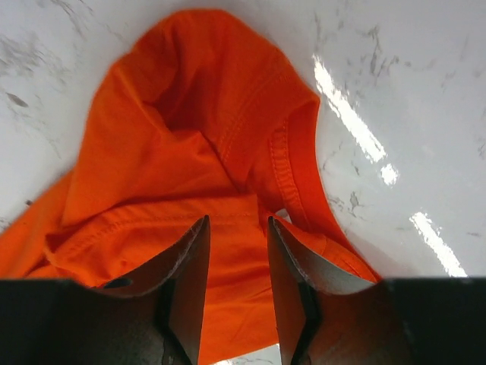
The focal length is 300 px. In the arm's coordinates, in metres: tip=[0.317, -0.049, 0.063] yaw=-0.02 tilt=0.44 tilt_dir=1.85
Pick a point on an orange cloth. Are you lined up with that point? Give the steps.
Orange cloth: at (201, 123)
Going straight down, the gripper lands at: (247, 187)
Offset right in the image ≈ -0.027 m
Offset up in the image ≈ 0.040 m
Image right, in the arm's axes = (cos(yaw), sin(yaw)) = (cos(-0.02), sin(-0.02)) = (1.000, -0.020)
Image up, in the arm's axes = (-sin(yaw), cos(yaw)) = (0.020, 1.000)
Move = offset right × image right + offset up × image up = -0.027 × (1.000, -0.020) + 0.040 × (0.020, 1.000) = (-0.026, 0.041) m
New position = tip + move = (0.317, -0.049) + (-0.026, 0.041) = (0.291, -0.008) m
Distance to move = √((-0.026)² + 0.041²) = 0.049 m
Lined up (within 0.02 m)? 0.049 ≥ 0.02, so no
